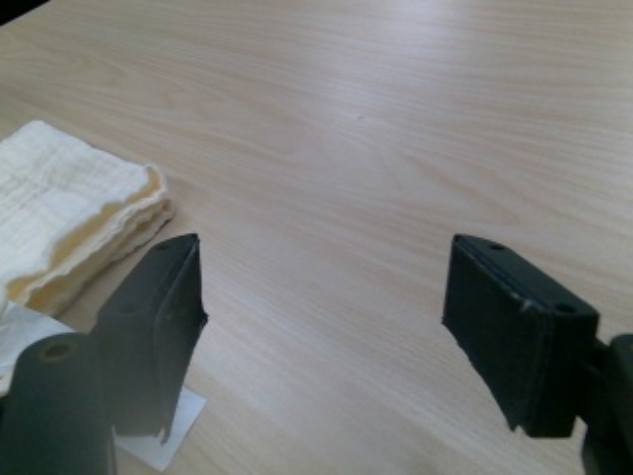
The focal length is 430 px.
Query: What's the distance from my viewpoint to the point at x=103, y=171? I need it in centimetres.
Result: About 23 centimetres.
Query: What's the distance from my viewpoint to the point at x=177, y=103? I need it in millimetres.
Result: I'd estimate 307 millimetres.
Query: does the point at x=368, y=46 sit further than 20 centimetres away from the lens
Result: Yes
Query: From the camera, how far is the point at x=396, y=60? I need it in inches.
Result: The point at x=396, y=60 sits about 12 inches away.
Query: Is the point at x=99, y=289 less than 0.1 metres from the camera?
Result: No
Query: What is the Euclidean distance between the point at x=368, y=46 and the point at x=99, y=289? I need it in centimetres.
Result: It's about 25 centimetres.
